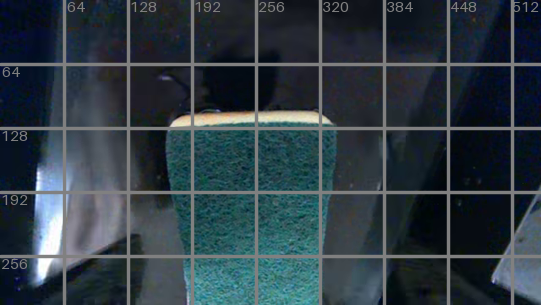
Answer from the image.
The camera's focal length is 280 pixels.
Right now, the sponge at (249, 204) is 21 mm from the gripper tips.
